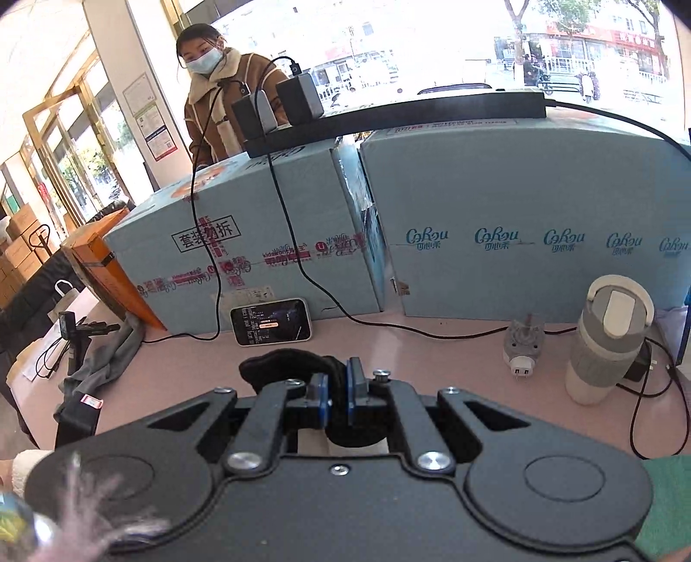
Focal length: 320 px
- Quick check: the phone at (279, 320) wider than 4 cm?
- yes
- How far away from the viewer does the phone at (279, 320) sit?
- 0.535 m
